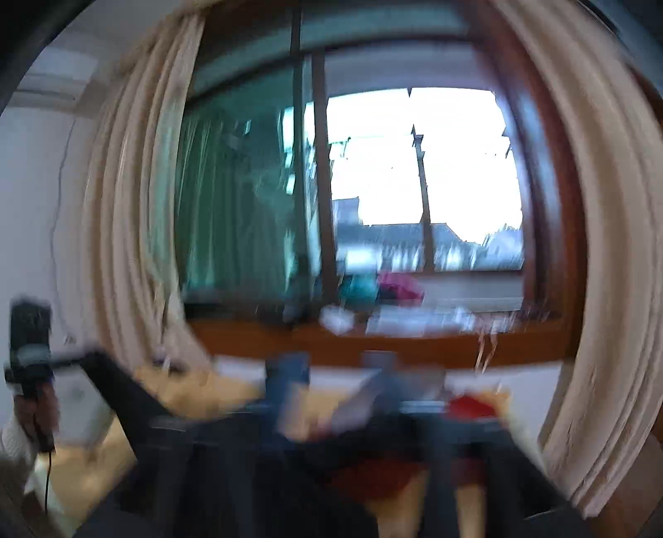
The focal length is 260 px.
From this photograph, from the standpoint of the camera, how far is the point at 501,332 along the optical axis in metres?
0.507

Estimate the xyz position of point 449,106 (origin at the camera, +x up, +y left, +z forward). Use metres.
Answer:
(1.751, -1.075, 1.805)

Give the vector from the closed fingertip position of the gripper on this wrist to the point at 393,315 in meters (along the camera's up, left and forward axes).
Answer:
(-0.031, -0.142, 0.507)

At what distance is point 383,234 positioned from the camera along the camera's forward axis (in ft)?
6.893

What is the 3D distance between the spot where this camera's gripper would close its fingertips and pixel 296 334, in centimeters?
52.6

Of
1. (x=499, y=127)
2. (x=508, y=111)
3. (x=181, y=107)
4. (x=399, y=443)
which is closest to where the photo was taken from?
(x=399, y=443)

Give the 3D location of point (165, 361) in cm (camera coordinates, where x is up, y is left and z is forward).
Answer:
(-24.9, 58.7, 71.0)

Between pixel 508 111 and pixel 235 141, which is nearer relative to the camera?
pixel 508 111

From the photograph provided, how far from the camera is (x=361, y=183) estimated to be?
80.29 inches

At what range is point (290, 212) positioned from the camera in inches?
30.88

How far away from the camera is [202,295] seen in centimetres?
86.8

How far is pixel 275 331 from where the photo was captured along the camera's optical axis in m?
0.654

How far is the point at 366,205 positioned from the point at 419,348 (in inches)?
67.90

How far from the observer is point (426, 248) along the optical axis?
2.065 meters

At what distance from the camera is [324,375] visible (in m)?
0.638

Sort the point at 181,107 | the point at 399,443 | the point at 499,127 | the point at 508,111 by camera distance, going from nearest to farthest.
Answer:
the point at 399,443
the point at 508,111
the point at 181,107
the point at 499,127

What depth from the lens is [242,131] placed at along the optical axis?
80.4 cm

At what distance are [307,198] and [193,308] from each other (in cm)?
57.2

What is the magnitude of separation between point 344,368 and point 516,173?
0.798 m

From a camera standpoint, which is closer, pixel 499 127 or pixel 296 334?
pixel 296 334

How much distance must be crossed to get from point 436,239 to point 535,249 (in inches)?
58.76

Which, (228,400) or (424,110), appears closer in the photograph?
(228,400)

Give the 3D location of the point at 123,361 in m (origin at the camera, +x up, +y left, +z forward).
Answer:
(-0.316, 0.929, 0.793)

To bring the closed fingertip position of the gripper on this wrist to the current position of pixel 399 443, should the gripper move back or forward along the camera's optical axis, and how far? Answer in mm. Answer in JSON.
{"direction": "back", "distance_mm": 55}

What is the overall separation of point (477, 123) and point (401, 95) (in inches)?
30.34

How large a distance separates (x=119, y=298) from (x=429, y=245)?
7.032 ft

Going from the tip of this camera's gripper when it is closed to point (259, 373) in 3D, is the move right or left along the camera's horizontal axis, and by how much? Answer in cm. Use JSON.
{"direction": "left", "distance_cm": 22.6}
